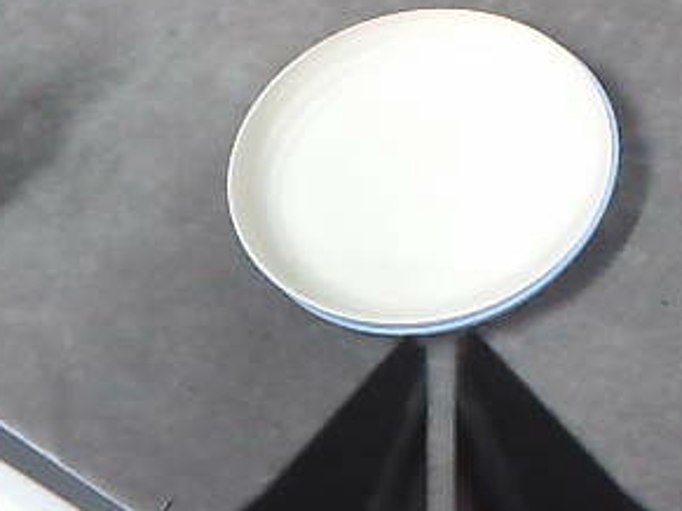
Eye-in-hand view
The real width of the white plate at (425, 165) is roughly 20.9 centimeters.
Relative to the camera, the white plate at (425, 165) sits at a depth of 56.6 centimeters.
